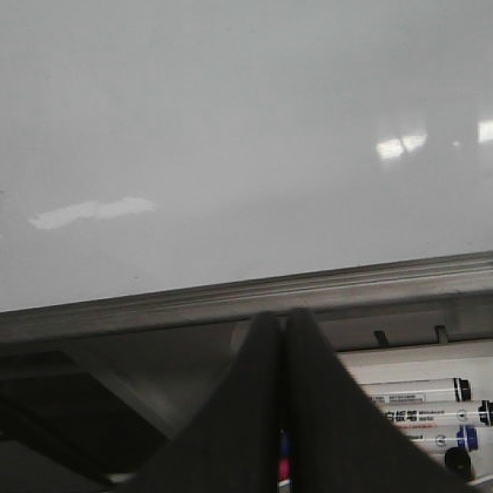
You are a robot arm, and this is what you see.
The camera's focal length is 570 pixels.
Query: Sideways move to line up with the white marker at <450, 387>, please.
Result: right 113 millimeters
Query: Should the arm shift up or down, in the image from its camera, to be aimed at the white marker at <450, 387>?
Result: down
Query: What distance along the pointing axis separates the jaws from the white marker at <450, 387>?
Result: 212 millimeters
